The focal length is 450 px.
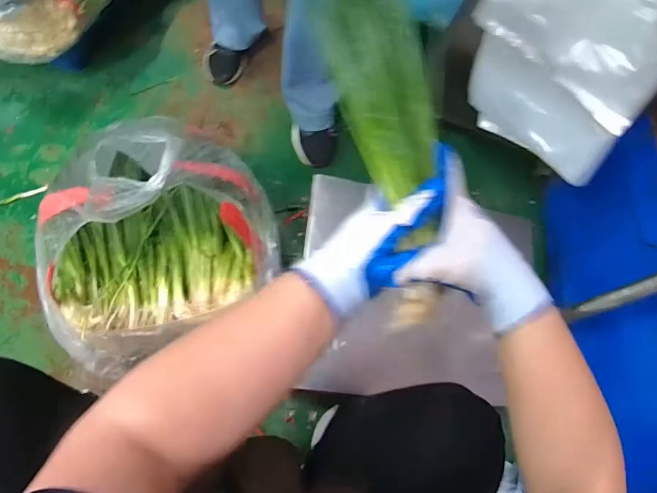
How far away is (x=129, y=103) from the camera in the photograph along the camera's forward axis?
98.7cm

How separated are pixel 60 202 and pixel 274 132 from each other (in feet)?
1.817

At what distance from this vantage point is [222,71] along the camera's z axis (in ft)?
3.490

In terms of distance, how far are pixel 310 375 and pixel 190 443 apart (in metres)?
0.678

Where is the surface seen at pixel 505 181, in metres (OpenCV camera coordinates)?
(0.537, -0.186, 1.268)

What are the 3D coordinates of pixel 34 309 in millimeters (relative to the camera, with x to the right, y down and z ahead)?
(-617, 143, 803)

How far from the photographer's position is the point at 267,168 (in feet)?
3.485

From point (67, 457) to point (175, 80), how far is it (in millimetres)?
995

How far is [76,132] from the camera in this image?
93.9cm

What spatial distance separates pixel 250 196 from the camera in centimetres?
76.7

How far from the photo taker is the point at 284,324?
13.06 inches

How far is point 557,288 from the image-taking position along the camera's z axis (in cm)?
122.5

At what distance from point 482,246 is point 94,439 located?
1.081 ft

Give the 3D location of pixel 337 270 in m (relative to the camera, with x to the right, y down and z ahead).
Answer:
(0.007, 0.019, 0.375)

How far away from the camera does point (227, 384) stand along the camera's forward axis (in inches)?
11.53

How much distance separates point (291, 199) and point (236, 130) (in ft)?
0.724

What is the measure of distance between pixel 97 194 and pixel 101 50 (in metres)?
0.683

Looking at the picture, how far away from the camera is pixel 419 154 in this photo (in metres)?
0.397
